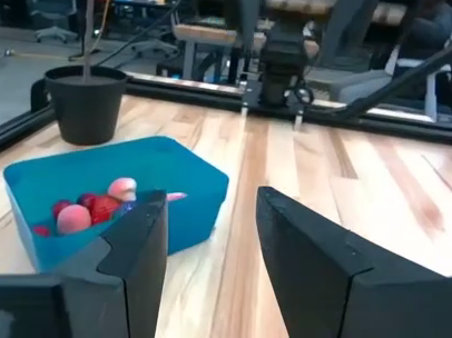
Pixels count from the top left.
**Does the TCP fall short of the black pot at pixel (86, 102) after 60 cm along its heading?**
No.

**Where's the black pot relative to the claw, left or right? Tell me briefly.**
Left, no doubt.

